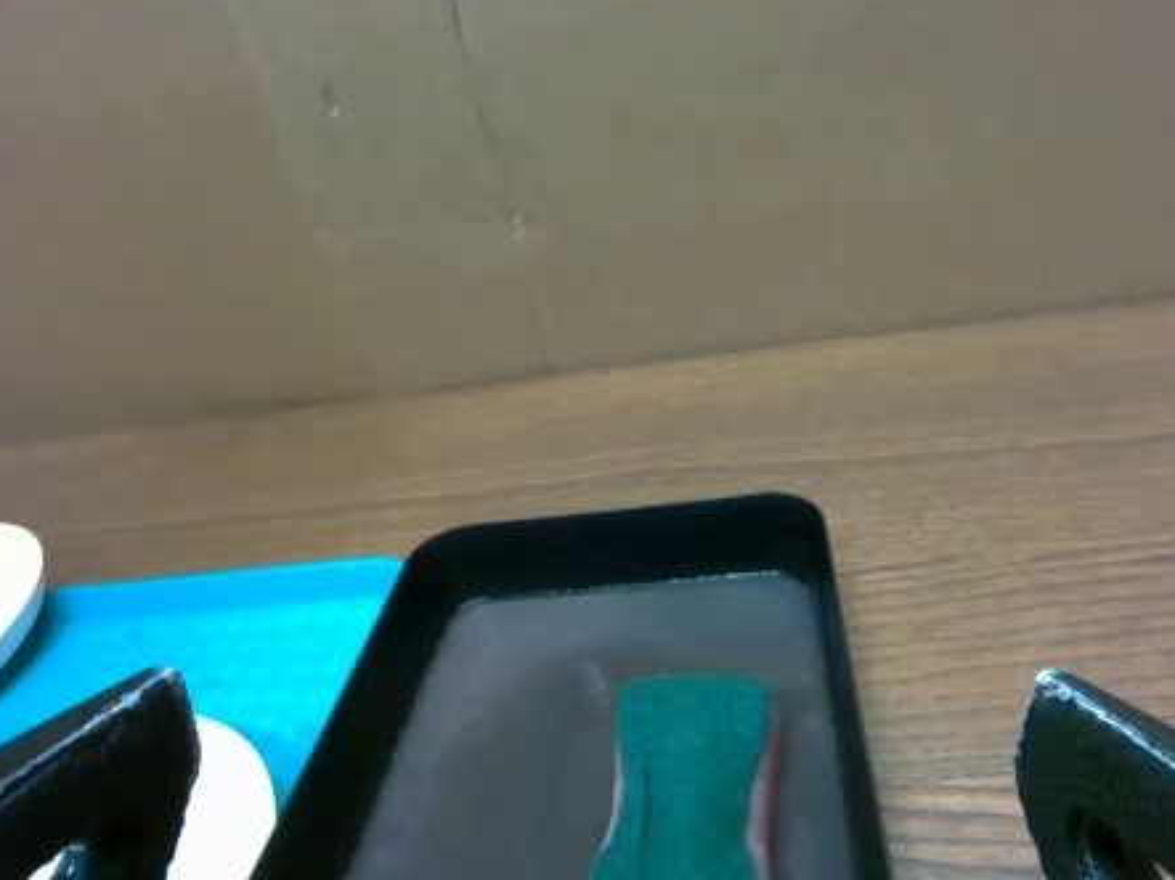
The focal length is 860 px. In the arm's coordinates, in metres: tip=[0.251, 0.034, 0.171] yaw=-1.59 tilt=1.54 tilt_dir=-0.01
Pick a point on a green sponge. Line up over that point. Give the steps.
Green sponge: at (696, 719)
Spot straight below the gripper: below the picture
Offset right in the picture ≈ -0.001 m
Offset up in the picture ≈ 0.139 m
Picture right, in the arm's axes = (cos(yaw), sin(yaw)) = (cos(-1.59), sin(-1.59)) = (-0.019, -1.000)
Picture up, in the arm's axes = (-sin(yaw), cos(yaw)) = (1.000, -0.019)
Move = offset right × picture right + offset up × picture up = -0.001 × (-0.019, -1.000) + 0.139 × (1.000, -0.019) = (0.139, -0.002) m
Target = tip + move = (0.251, 0.034) + (0.139, -0.002) = (0.390, 0.032) m
Distance to move = √(0.139² + (-0.002)²) = 0.139 m
Lined up before moving (within 0.02 m)? 0.139 ≥ 0.02, so no
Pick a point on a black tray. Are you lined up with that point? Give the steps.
Black tray: at (553, 605)
Spot straight below the gripper: below the picture
Offset right in the picture ≈ -0.064 m
Offset up in the picture ≈ 0.247 m
Picture right, in the arm's axes = (cos(yaw), sin(yaw)) = (cos(-1.59), sin(-1.59)) = (-0.019, -1.000)
Picture up, in the arm's axes = (-sin(yaw), cos(yaw)) = (1.000, -0.019)
Move = offset right × picture right + offset up × picture up = -0.064 × (-0.019, -1.000) + 0.247 × (1.000, -0.019) = (0.248, 0.059) m
Target = tip + move = (0.251, 0.034) + (0.248, 0.059) = (0.499, 0.093) m
Distance to move = √(0.248² + 0.059²) = 0.255 m
Lined up (within 0.02 m)? 0.255 ≥ 0.02, so no
